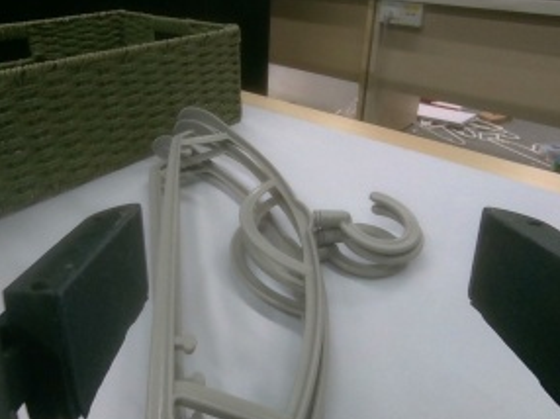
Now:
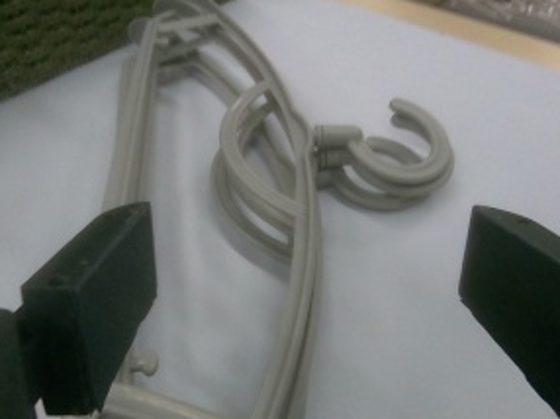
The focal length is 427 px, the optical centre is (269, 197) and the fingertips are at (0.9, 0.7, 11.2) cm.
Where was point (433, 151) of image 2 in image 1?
[407, 231]
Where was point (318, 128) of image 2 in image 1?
[316, 212]
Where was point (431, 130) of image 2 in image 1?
[404, 214]
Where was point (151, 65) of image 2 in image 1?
[179, 168]
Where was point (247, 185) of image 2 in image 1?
[264, 250]
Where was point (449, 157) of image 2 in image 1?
[419, 234]
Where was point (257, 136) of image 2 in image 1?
[265, 223]
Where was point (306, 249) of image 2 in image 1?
[316, 297]
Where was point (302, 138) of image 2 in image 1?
[304, 219]
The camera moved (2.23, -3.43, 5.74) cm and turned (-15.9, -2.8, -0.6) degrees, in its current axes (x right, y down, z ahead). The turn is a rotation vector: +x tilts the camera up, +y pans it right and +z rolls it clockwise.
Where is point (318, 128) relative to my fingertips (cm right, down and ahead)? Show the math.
Match in image 1: (316, 212)
Lens distortion: small
Without the rotation = (316, 212) rotated by (15.9, 2.8, 0.6) degrees = (340, 92)
Shift in y = 92 - 128 = -36 px
Pixels from centre = 92 - 197 = -105 px
Depth = (focal length * move down - pixels from centre * move ahead) / shift = (427 * (-3.43) - (-105) * 5.74) / (-36) = (-1464.61 - (-602.7)) / (-36) = -861.91 / (-36) = 23.9 cm
Right of the camera = (x - centre x) * depth / focal length = (318 - 269) * 23.9 / 427 = 2.7 cm
Down from the camera = (y - centre y) * depth / focal length = (128 - 197) * 23.9 / 427 = -3.9 cm
Offset = (right, down, depth) - fingertips = (2.7, -3.9, 23.9) - (0.9, 0.7, 11.2) = (1.8, -4.6, 12.7) cm
Between the fingers? no
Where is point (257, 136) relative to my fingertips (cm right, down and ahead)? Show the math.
Match in image 1: (265, 223)
Lens distortion: small
Without the rotation = (265, 223) rotated by (15.9, 2.8, 0.6) degrees = (287, 103)
Shift in y = 103 - 136 = -33 px
Pixels from centre = 103 - 197 = -94 px
Depth = (focal length * move down - pixels from centre * move ahead) / shift = (427 * (-3.43) - (-94) * 5.74) / (-33) = (-1464.61 - (-539.56)) / (-33) = -925.05 / (-33) = 28.0 cm
Right of the camera = (x - centre x) * depth / focal length = (257 - 269) * 28.0 / 427 = -0.8 cm
Down from the camera = (y - centre y) * depth / focal length = (136 - 197) * 28.0 / 427 = -4.0 cm
Offset = (right, down, depth) - fingertips = (-0.8, -4.0, 28.0) - (0.9, 0.7, 11.2) = (-1.7, -4.7, 16.8) cm
Between the fingers? no
